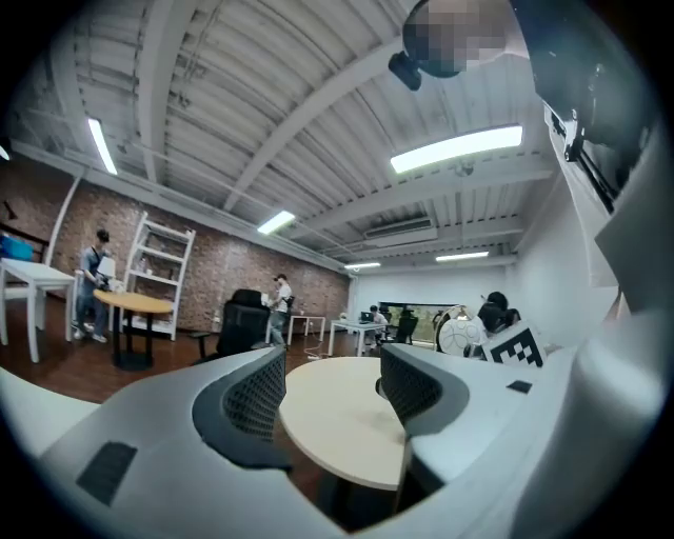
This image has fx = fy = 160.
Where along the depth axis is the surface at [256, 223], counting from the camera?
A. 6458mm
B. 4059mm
B.
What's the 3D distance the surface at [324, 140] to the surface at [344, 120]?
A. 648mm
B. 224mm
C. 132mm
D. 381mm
D.
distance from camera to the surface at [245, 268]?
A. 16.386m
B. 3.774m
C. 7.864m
B.
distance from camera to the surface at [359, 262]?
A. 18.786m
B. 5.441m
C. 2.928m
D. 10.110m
B.
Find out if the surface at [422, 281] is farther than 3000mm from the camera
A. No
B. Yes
B.
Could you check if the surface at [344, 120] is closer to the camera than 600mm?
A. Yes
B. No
B.
